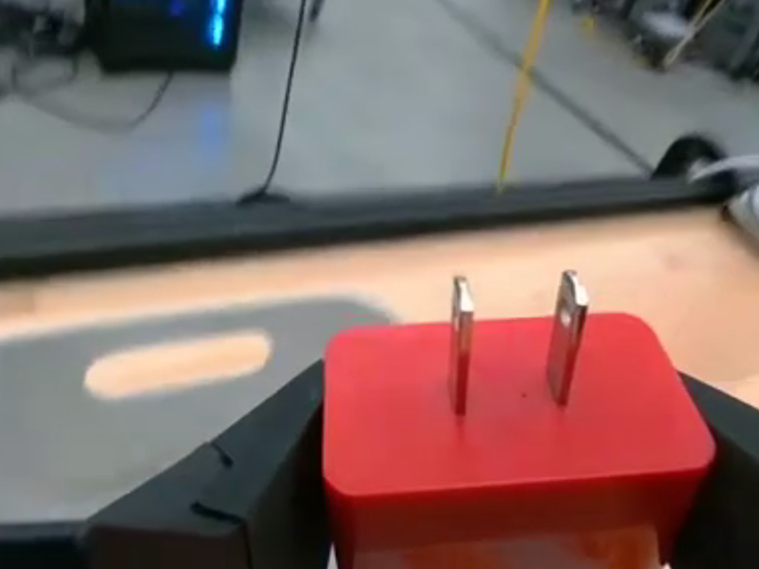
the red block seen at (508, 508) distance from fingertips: 3.4 centimetres
